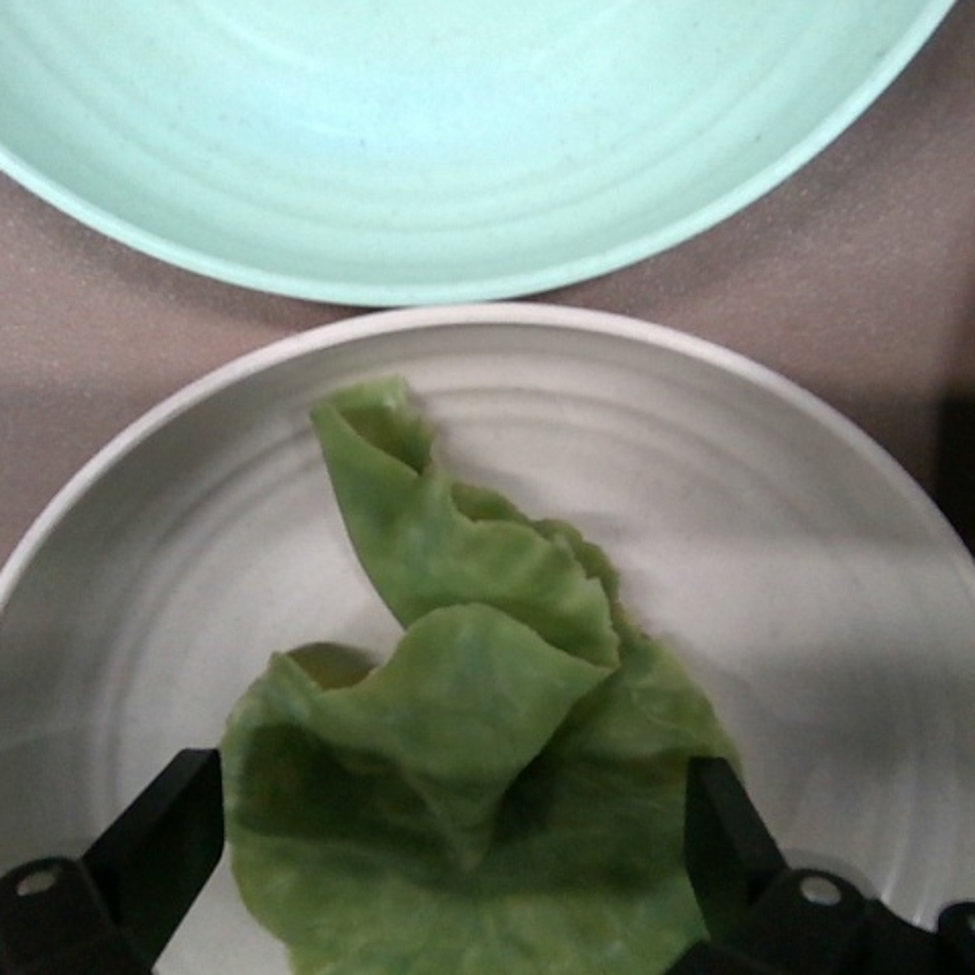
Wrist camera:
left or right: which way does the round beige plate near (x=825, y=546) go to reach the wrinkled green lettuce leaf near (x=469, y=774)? Left.
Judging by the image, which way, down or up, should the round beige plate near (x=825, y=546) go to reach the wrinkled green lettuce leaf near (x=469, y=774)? Down.
